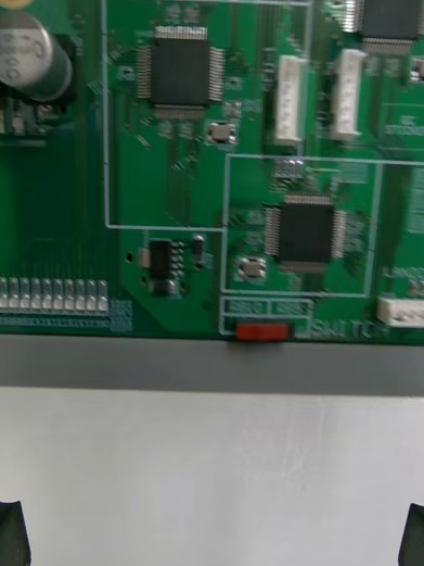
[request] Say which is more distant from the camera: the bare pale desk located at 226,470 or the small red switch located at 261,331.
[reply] the bare pale desk
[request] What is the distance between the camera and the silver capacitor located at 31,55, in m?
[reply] 0.061 m
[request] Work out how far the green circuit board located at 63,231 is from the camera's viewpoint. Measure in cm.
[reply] 7.5 cm
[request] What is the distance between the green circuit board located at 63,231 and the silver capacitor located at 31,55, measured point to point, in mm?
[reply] 27 mm
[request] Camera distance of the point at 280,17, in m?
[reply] 0.069 m
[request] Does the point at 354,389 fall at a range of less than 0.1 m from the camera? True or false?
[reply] true
